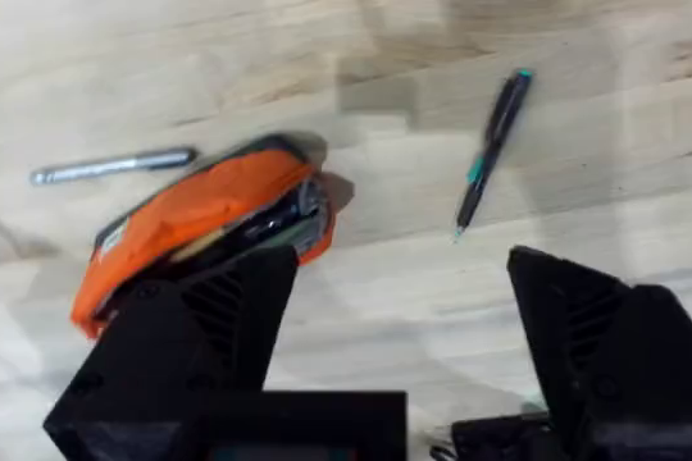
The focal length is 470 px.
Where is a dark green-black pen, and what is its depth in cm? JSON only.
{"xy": [492, 132], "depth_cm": 34.5}
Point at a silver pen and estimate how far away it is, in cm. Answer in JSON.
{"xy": [112, 165], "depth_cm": 38.2}
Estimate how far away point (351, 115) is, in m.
0.35
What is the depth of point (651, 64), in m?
0.32
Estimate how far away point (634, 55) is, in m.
0.32
